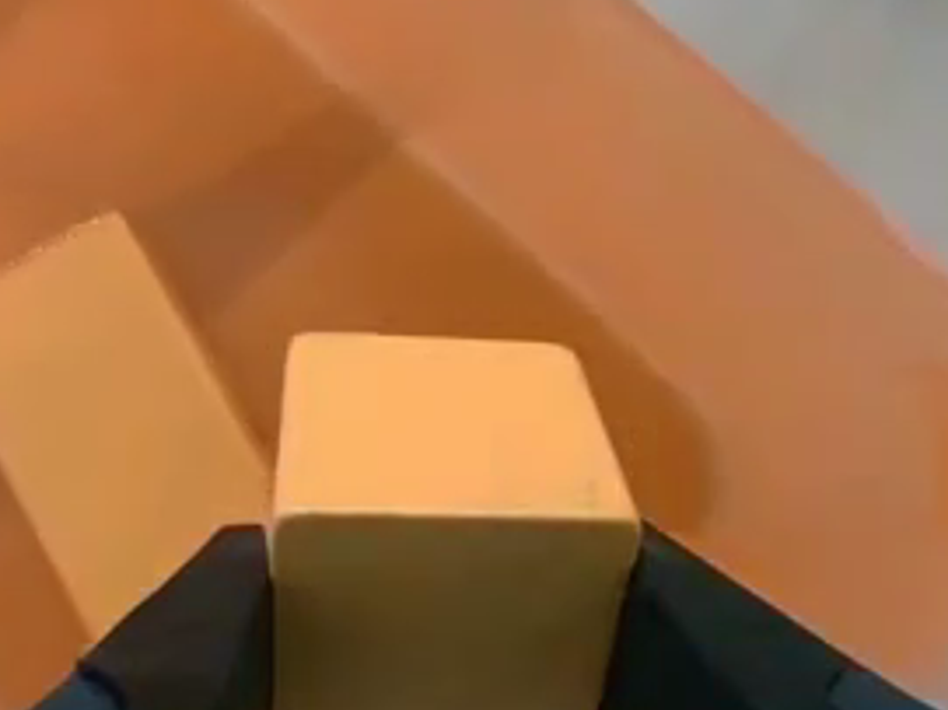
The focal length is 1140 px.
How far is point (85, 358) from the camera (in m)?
0.146
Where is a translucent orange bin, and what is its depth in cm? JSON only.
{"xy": [876, 351], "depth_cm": 17.4}
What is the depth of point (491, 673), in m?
0.096
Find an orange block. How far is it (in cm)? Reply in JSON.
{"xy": [453, 505], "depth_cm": 9.0}
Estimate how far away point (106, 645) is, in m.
0.079
